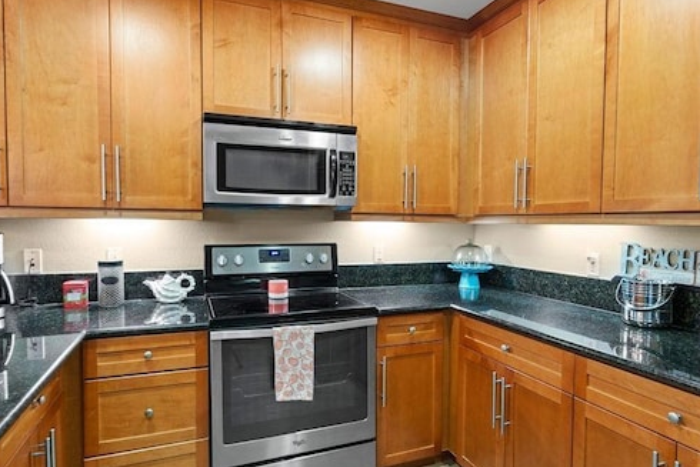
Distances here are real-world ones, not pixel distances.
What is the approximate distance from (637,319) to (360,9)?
6.61 feet

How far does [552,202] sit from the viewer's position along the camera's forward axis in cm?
197

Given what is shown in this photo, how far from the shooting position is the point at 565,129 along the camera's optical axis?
6.16 ft

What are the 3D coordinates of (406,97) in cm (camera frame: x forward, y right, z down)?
(241, 33, -79)

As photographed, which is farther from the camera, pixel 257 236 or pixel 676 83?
pixel 257 236

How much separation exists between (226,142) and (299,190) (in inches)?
17.0

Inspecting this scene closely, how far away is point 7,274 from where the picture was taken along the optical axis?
2.10 m

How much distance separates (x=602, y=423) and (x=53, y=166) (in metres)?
2.39

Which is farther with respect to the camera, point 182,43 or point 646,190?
point 182,43

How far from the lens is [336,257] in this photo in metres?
2.60

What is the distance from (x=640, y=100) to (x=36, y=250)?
9.09 feet

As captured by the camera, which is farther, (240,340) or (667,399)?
(240,340)

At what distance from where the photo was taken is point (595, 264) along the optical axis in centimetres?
213

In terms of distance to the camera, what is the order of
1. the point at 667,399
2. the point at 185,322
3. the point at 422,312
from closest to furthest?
the point at 667,399 < the point at 185,322 < the point at 422,312

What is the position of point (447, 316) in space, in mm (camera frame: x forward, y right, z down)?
(2281, 525, 438)

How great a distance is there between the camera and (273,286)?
227 cm

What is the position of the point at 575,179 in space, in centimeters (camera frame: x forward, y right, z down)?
(184, 100, -24)

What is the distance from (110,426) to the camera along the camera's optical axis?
1.77 meters

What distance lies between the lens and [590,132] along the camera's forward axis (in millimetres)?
1748

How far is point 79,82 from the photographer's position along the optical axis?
1.87 metres

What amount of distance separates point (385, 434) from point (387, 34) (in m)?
2.16

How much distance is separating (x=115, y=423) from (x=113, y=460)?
0.50 feet

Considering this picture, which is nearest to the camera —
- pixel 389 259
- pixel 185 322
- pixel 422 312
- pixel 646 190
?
pixel 646 190
